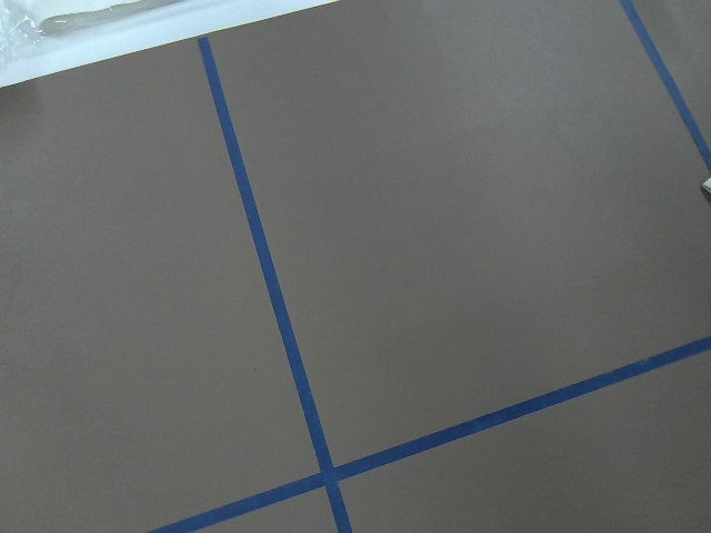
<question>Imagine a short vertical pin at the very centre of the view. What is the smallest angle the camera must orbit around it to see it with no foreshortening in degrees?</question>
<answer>~76 deg</answer>
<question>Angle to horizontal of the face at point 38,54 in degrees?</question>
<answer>~9 deg</answer>
